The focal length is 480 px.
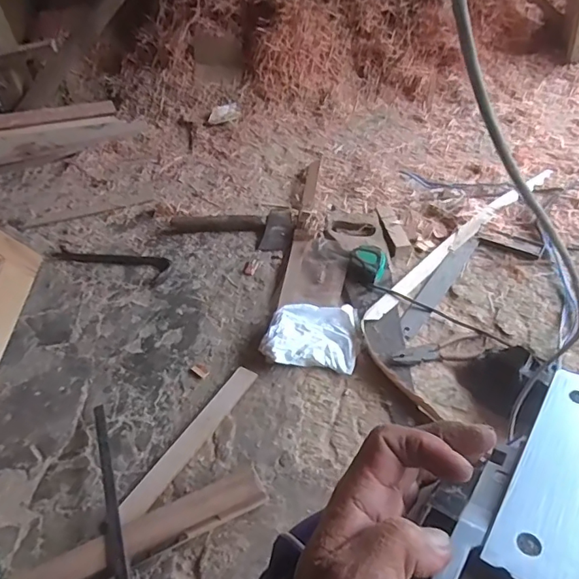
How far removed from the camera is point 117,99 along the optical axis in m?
1.531

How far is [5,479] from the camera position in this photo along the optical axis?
2.352 feet

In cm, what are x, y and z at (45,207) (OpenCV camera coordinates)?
(-64.0, -21.5, 126.1)

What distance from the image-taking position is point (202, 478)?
0.696 metres

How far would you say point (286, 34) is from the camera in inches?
56.75

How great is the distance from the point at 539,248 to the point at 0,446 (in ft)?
3.413

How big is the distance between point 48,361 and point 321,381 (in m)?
0.498

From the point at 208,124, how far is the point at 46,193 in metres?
0.503

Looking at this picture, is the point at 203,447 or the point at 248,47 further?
the point at 248,47

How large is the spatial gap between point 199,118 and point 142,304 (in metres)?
0.769

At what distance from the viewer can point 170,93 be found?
1512 millimetres

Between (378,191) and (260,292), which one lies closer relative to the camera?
(260,292)

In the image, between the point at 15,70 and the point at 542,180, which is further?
the point at 15,70

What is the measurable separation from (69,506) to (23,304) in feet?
1.474

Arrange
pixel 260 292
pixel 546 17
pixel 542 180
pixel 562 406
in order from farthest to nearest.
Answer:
pixel 546 17 > pixel 542 180 > pixel 260 292 > pixel 562 406

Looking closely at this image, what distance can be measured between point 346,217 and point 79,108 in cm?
99.4

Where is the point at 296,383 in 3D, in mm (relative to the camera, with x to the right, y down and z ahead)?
(11, 154, 791)

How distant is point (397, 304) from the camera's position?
0.891 metres

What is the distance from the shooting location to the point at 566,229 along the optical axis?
39.54 inches

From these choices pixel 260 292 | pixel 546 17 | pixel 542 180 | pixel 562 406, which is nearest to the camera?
pixel 562 406

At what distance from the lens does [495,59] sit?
1.500m

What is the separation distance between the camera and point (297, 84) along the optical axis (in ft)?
4.864

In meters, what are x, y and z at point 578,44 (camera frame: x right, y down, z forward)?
(0.849, -0.720, 1.411)
